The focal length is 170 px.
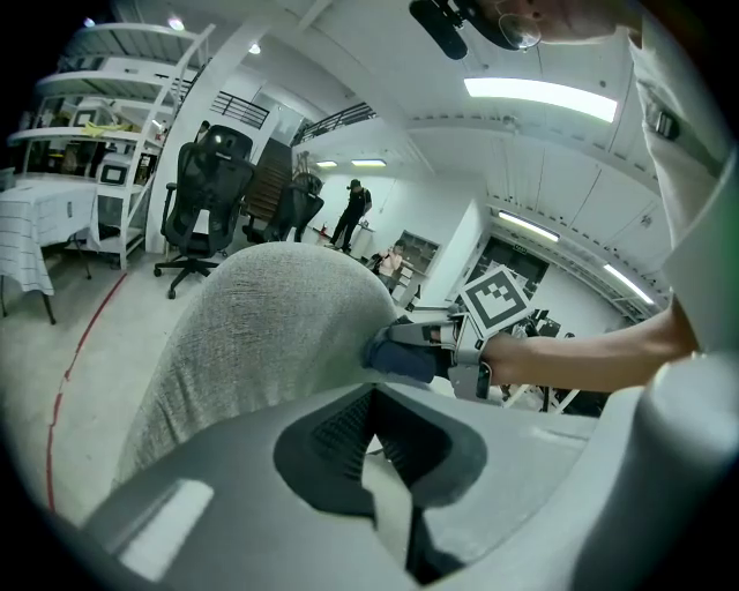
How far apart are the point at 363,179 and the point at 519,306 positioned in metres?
5.175

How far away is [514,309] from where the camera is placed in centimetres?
15.8

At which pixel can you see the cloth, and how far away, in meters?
(398, 359), 0.255 meters

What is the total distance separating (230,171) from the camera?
737mm

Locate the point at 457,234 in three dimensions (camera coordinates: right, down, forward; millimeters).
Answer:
(1569, -1149, 2872)

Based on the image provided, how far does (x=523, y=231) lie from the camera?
315.3 cm

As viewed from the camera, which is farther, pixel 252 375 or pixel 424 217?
pixel 424 217

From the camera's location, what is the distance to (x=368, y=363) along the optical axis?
0.290m

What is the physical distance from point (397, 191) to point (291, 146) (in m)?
4.771

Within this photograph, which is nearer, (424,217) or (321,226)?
(424,217)

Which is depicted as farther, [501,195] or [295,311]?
[501,195]

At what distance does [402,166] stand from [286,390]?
463.5 cm

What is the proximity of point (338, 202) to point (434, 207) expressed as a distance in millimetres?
2947

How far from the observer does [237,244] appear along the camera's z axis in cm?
181.0

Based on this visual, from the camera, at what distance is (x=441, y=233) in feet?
9.503

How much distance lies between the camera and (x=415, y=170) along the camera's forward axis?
3268mm

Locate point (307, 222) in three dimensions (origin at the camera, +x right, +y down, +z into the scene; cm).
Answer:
(-65.5, -79.0, 166.9)

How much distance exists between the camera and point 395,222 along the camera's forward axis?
137.79 inches
